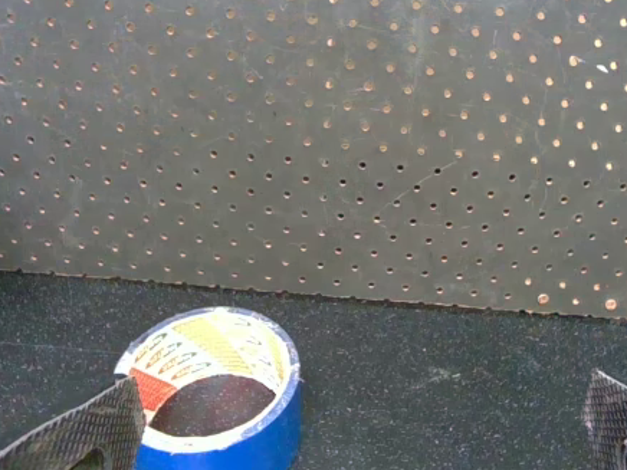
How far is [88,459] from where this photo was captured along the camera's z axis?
8.3 centimetres

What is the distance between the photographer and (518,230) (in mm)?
319

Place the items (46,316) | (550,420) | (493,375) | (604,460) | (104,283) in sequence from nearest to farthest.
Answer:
1. (604,460)
2. (550,420)
3. (493,375)
4. (46,316)
5. (104,283)

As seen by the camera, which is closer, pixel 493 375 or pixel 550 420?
pixel 550 420

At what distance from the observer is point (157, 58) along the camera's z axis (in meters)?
0.31

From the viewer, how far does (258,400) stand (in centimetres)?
28.0

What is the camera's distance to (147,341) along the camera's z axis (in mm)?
254

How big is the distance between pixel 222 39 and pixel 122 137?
3.85 inches

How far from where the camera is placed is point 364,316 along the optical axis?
13.47 inches

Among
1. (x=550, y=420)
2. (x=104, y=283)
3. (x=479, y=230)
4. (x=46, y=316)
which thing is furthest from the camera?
(x=104, y=283)

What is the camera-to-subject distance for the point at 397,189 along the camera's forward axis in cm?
32.1

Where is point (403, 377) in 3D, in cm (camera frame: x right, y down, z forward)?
(5.7, 9.0, 29.2)

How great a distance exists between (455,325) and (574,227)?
0.357 ft

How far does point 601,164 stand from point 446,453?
0.21 m

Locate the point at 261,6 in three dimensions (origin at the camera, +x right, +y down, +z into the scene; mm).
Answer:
(-31, -140, 293)

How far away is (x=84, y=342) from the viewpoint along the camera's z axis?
32.3 cm

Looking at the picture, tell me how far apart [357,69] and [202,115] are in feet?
0.35

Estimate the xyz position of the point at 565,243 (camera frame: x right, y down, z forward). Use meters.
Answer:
(0.180, 0.006, 0.317)

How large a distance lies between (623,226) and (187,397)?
1.008ft

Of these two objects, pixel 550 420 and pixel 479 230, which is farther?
pixel 479 230

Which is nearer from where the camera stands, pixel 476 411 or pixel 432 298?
pixel 476 411

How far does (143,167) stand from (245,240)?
0.09m

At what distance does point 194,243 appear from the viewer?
359mm
